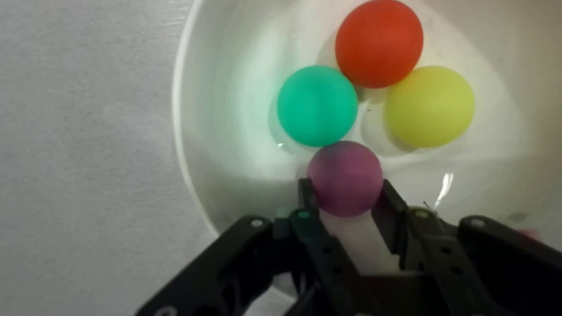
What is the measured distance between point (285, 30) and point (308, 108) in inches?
1.71

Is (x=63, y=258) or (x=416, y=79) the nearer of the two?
(x=416, y=79)

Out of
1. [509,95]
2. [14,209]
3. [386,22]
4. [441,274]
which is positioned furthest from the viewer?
[14,209]

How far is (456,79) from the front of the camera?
0.15 meters

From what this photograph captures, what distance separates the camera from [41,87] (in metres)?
0.19

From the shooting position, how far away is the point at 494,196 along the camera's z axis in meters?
0.17

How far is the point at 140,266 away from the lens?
225 mm

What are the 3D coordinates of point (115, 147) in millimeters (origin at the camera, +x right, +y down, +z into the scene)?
(-103, -7, 199)

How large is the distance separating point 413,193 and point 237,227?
0.387 feet

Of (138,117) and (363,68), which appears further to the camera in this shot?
(138,117)

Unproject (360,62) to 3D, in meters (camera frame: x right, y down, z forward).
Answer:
(0.035, -0.043, 0.145)

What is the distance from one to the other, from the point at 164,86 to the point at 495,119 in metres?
0.18

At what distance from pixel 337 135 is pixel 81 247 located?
0.626 ft

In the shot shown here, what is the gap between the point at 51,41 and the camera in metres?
0.18

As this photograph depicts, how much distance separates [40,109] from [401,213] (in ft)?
0.69

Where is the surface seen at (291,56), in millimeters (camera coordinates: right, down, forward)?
(5, -53, 168)

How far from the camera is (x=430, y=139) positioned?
0.16 m

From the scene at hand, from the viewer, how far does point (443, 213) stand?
18.0 centimetres

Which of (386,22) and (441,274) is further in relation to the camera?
(386,22)

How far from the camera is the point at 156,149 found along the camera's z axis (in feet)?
0.65

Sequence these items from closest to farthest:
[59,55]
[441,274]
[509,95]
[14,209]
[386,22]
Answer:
[441,274], [386,22], [509,95], [59,55], [14,209]

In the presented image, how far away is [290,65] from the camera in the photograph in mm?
169

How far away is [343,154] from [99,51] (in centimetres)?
14.9
